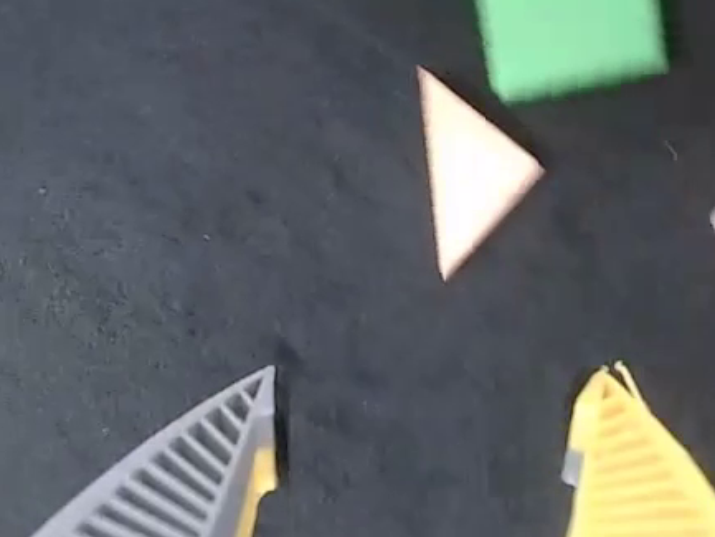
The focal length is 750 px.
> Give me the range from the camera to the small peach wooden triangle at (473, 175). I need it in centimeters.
18.5
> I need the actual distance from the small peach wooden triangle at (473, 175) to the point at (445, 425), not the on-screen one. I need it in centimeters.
6.5
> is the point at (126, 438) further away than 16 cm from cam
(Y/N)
Y
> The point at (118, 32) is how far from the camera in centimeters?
20.9
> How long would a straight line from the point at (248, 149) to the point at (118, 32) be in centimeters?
5.1
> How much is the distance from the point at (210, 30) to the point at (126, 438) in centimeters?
12.3
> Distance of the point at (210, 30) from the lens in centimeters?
20.1
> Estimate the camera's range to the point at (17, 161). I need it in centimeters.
22.5
